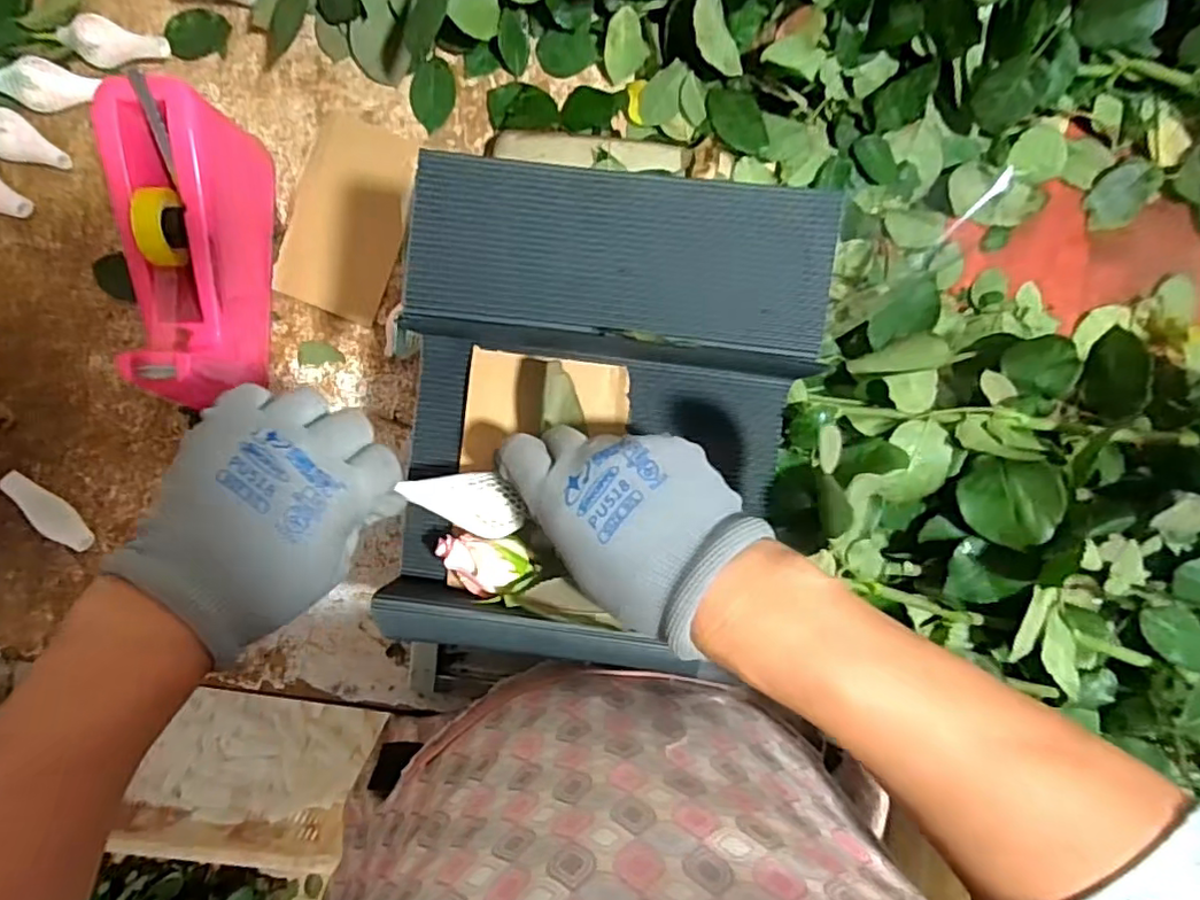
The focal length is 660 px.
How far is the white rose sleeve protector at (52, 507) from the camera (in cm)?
51.1
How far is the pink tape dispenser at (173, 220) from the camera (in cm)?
45.8
